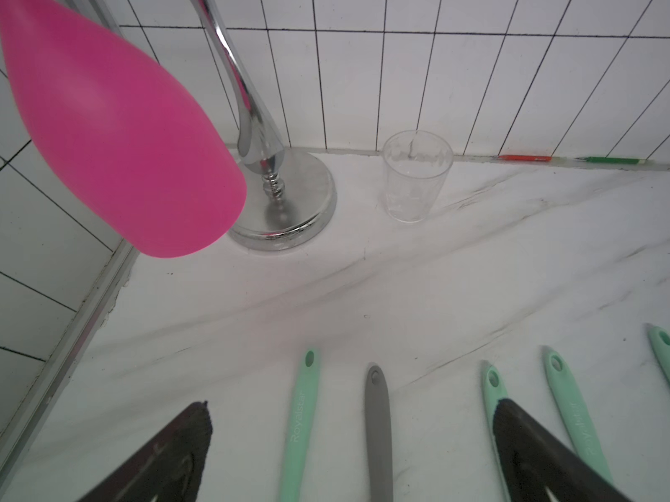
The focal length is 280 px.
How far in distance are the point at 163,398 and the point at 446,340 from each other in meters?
0.257

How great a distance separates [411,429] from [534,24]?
39.8cm

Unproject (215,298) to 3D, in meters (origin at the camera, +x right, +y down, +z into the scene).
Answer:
(-0.123, 0.046, 0.296)

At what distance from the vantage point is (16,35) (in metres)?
0.102

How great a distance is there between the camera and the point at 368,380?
0.246 metres

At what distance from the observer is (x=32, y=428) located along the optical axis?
0.255 m

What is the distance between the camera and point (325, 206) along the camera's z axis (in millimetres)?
335

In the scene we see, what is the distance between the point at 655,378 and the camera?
0.237 meters

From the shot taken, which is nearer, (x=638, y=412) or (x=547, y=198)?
(x=638, y=412)

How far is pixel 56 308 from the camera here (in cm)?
33.7

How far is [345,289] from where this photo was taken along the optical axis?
294mm

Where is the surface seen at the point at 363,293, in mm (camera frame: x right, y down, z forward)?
(31, 42, 290)

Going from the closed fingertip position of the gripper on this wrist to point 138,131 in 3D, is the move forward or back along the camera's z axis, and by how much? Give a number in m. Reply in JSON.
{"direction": "forward", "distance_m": 0.038}

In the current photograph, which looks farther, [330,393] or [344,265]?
[344,265]

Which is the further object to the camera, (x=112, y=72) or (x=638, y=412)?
(x=638, y=412)

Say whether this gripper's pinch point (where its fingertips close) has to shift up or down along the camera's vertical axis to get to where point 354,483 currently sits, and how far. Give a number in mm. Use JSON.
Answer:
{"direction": "down", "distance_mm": 113}

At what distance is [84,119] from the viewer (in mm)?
118

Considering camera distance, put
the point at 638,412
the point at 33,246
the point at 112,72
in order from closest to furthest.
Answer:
the point at 112,72 < the point at 638,412 < the point at 33,246

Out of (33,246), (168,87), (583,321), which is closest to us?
(168,87)

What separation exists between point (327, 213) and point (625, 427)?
32.6 cm

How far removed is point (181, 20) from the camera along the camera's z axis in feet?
1.073

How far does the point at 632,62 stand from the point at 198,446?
511 millimetres

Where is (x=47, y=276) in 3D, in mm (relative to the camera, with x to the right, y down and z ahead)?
(-325, 27, 332)

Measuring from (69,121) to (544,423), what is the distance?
1.144 feet

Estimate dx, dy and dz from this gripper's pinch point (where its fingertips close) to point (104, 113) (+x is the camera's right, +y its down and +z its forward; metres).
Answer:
(-0.100, -0.105, 0.027)

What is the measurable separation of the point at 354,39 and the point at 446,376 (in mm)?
349

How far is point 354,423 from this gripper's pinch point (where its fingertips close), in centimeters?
15.9
